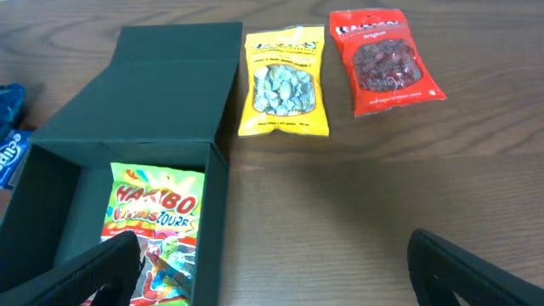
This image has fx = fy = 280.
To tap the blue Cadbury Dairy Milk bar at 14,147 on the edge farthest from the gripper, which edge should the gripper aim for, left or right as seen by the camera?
left

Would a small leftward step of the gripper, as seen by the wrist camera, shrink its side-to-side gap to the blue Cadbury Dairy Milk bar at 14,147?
yes

